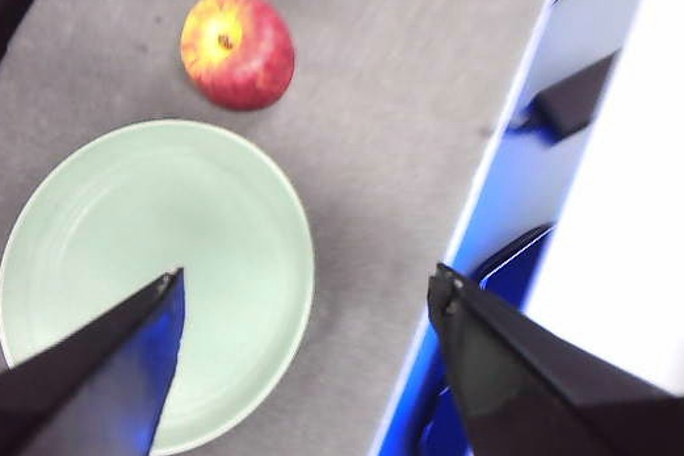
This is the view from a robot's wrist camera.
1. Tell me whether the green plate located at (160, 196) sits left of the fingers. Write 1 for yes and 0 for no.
1
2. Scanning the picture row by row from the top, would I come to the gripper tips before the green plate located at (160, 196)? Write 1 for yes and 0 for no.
0
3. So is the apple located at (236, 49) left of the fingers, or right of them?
left
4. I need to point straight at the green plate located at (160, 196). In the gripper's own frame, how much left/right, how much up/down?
9.9 cm to the left and 8.7 cm down
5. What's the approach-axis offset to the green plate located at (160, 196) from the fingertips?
25.1 cm
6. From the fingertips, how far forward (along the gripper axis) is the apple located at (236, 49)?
24.4 cm
